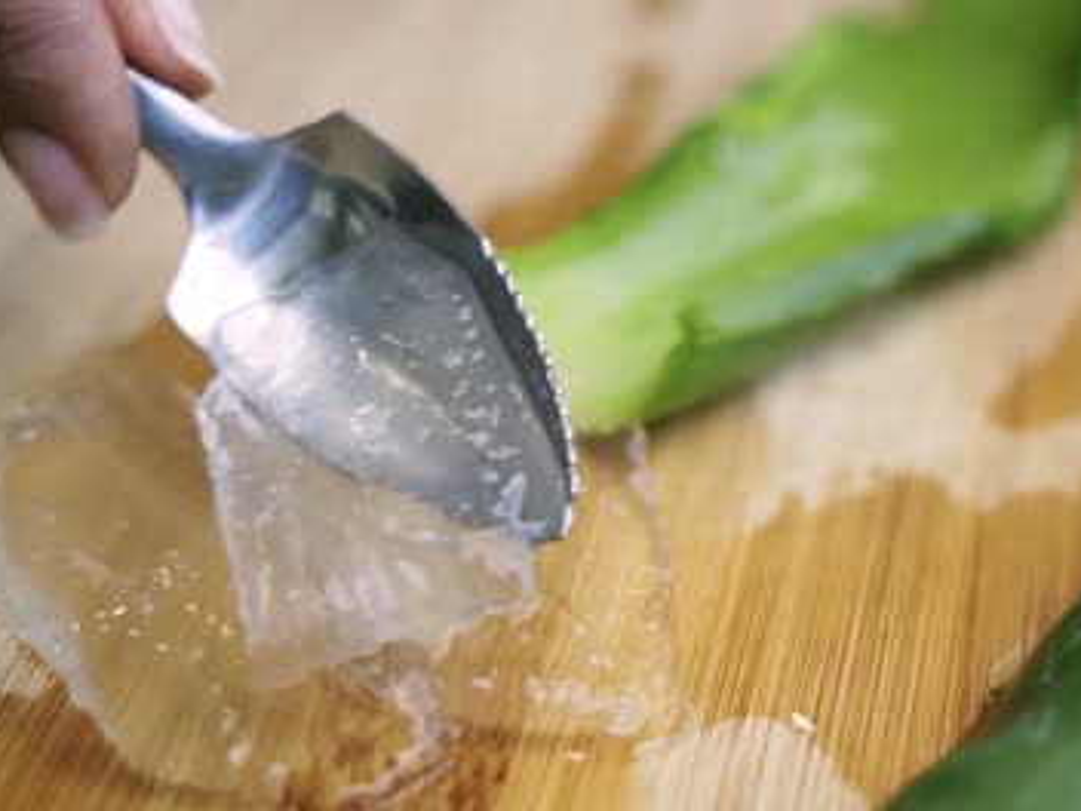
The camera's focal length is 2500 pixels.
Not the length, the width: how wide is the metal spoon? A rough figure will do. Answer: roughly 0.03 m
